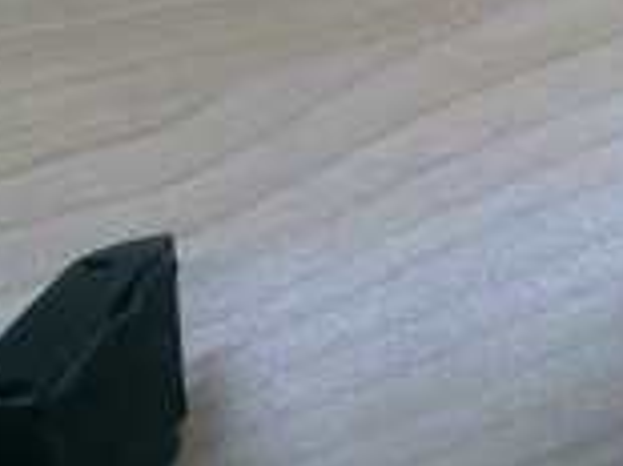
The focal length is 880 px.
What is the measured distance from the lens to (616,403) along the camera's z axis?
0.345 ft

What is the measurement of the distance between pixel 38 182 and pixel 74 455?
69 millimetres

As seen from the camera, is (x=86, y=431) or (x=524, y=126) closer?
(x=86, y=431)

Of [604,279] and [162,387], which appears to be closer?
[162,387]

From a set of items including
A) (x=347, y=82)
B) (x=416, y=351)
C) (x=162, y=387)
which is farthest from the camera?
(x=347, y=82)

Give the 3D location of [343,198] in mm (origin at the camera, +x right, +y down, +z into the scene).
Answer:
(5, -5, 123)

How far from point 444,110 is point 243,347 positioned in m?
0.047

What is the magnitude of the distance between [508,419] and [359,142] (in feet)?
0.151

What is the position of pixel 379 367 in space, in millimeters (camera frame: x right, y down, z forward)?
(9, 17, 110)

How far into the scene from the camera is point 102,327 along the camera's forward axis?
0.241 ft

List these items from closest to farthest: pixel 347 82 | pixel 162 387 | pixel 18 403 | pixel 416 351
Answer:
1. pixel 18 403
2. pixel 162 387
3. pixel 416 351
4. pixel 347 82

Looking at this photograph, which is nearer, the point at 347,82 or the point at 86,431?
the point at 86,431

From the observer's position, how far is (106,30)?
0.465ft

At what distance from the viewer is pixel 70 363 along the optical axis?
0.068m

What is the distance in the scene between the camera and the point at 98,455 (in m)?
0.070

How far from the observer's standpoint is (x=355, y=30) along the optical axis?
0.139 meters

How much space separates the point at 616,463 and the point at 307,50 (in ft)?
0.250

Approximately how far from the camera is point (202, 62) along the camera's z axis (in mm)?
137

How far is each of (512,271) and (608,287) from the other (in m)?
0.013

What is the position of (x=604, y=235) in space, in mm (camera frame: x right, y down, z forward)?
(40, 0, 118)

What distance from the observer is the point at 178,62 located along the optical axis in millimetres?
138

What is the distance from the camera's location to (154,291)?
8.4cm

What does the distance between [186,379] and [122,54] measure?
5.6cm
